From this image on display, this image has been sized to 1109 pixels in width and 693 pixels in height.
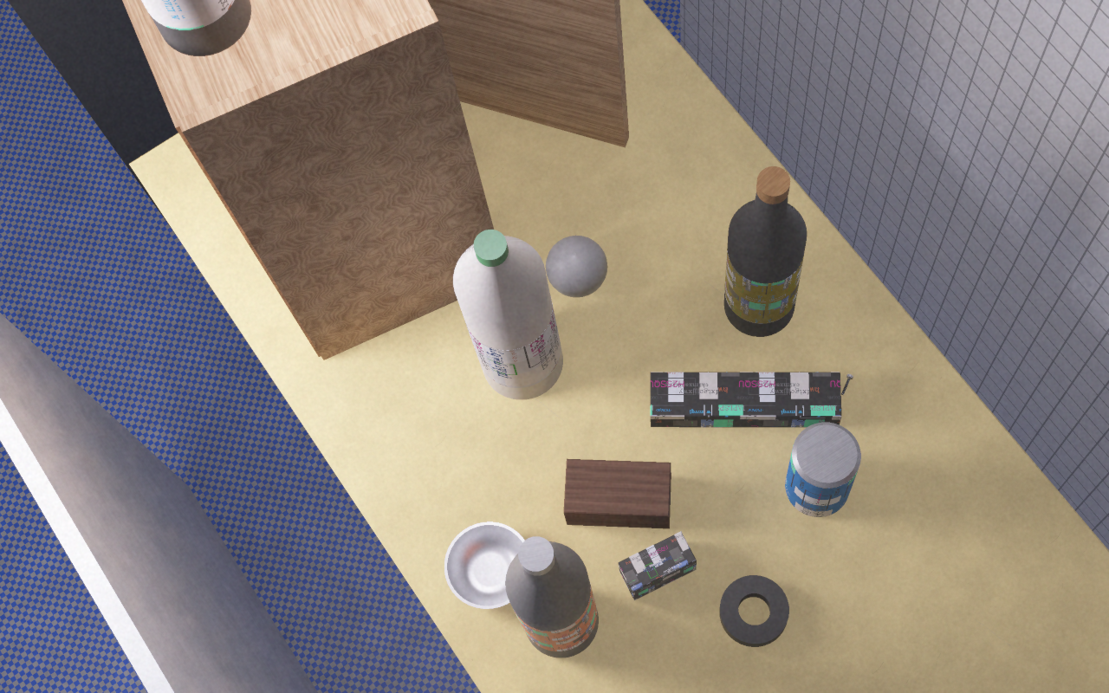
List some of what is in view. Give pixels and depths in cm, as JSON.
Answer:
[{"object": "bottle", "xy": [509, 314], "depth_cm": 150.8}, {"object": "box", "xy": [658, 566], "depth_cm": 161.1}]

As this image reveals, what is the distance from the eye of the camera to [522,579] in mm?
1428

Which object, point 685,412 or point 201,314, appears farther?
point 201,314

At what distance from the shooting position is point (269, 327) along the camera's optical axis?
1.781 meters

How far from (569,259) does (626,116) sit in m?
0.183

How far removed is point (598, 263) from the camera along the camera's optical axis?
67.63 inches

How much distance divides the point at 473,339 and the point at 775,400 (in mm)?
319

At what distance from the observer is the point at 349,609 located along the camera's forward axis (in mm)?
2631

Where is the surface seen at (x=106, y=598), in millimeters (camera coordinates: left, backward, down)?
(424, -1535, 238)

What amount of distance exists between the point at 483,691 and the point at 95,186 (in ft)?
5.383

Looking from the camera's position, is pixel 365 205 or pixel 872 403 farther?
pixel 872 403

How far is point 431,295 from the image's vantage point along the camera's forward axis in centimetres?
173.6

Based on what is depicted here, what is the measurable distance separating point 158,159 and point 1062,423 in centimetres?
116.2

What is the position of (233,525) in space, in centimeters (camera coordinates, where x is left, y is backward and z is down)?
(53.4, -269.5, 29.7)

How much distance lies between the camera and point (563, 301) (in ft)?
5.793

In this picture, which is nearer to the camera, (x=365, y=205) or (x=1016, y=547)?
(x=365, y=205)

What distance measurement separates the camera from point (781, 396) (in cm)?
166.9

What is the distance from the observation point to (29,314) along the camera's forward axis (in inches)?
112.47
